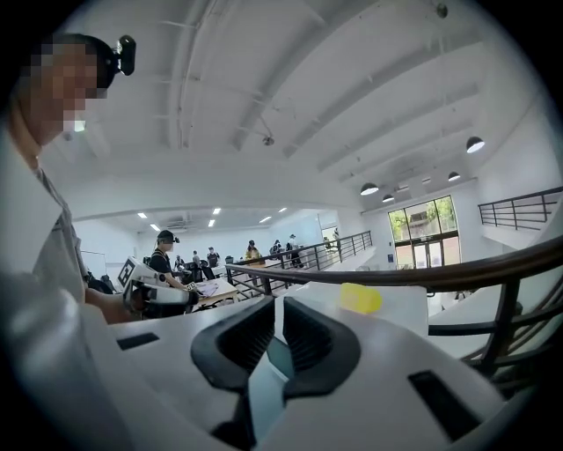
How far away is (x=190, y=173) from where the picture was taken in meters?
2.202

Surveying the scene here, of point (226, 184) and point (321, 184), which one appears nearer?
point (226, 184)

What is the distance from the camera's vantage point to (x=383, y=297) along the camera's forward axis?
0.269 meters

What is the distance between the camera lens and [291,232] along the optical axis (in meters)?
6.245

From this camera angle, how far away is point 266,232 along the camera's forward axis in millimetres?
7277

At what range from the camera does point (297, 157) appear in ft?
11.993

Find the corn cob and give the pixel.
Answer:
(361,298)

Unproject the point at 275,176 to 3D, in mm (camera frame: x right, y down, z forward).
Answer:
(-134, -1349, 3344)

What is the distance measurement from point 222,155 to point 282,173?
1.633m

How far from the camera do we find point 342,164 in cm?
413.1

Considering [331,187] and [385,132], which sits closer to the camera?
[385,132]

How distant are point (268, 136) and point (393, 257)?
7882mm

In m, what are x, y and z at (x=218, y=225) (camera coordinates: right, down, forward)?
(-3.021, -0.146, 6.092)

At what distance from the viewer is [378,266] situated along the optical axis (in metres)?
6.178

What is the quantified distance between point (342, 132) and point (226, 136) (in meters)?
2.899

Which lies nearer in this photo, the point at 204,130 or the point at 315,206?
the point at 204,130

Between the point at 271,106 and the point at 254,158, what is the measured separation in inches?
54.55

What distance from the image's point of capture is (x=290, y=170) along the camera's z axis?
12.109ft
